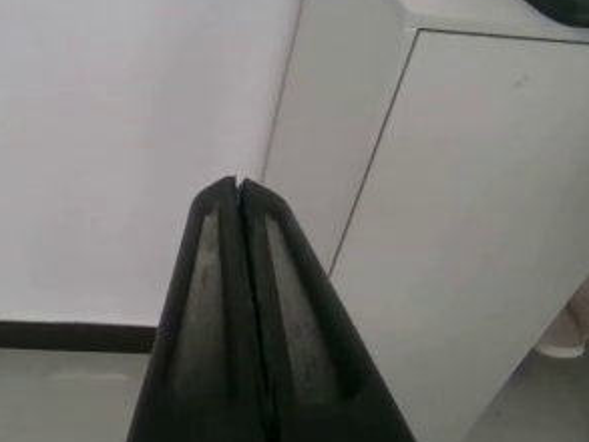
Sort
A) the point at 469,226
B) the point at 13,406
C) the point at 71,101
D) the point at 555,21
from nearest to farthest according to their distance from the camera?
the point at 555,21
the point at 469,226
the point at 71,101
the point at 13,406

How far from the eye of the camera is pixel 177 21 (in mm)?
676

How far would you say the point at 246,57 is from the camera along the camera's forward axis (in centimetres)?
71.7

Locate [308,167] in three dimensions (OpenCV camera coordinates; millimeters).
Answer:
(9, -51, 631)

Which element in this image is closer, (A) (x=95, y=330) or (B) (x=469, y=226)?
(B) (x=469, y=226)

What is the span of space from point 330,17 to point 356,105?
0.12m

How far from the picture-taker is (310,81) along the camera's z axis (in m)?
0.63

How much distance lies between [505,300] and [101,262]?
51.6 centimetres

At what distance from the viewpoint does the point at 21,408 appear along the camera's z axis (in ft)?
2.96

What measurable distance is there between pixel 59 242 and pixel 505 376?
564mm

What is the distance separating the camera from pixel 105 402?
37.17 inches

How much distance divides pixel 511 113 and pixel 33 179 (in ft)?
1.81

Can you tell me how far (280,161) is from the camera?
735 millimetres

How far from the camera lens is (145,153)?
77.2 centimetres

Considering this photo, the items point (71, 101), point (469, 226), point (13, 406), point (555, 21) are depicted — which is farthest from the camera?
point (13, 406)

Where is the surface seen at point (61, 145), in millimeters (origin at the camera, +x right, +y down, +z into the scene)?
(-279, -90, 744)

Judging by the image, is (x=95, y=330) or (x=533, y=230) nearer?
(x=533, y=230)

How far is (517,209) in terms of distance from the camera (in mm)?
554

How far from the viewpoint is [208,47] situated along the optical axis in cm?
70.0

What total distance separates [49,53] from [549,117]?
0.48 meters

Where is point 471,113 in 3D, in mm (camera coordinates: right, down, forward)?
(117, -74, 474)

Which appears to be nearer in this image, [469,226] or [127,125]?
[469,226]

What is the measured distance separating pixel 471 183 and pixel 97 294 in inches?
23.26
